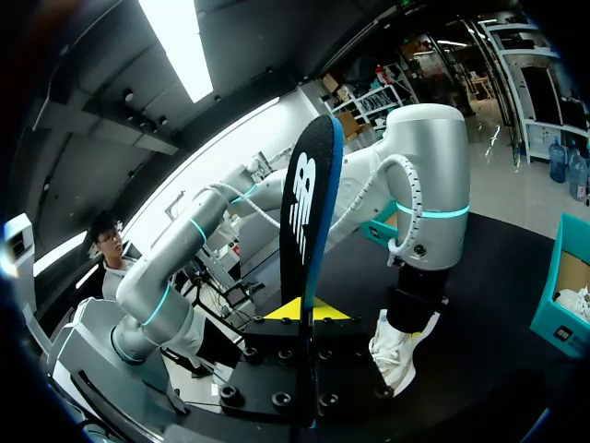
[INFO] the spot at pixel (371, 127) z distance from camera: 2.7 metres.
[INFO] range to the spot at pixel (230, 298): 1.9 metres.
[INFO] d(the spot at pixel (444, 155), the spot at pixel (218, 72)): 4.2 metres.
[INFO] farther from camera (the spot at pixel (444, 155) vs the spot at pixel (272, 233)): The spot at pixel (272, 233).
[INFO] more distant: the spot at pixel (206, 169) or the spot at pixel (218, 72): The spot at pixel (206, 169).
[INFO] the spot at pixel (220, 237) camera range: 4.0 metres.
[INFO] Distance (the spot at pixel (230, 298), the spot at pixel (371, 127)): 3.1 metres.
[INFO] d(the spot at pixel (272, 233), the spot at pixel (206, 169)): 3.5 metres.
